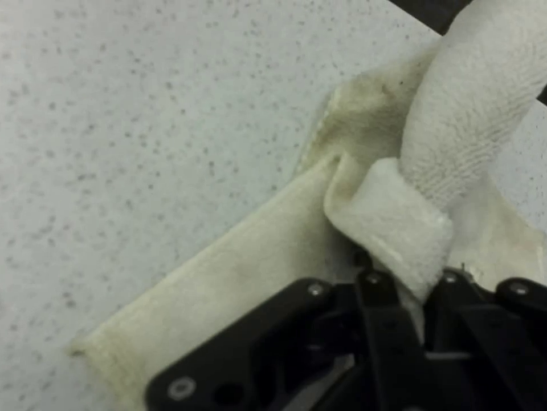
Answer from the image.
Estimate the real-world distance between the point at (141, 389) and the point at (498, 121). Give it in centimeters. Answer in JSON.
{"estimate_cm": 14.6}

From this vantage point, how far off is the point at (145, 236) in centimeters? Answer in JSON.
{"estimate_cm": 14.2}

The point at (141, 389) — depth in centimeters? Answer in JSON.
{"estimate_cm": 13.8}

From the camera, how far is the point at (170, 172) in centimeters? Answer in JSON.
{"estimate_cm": 14.7}

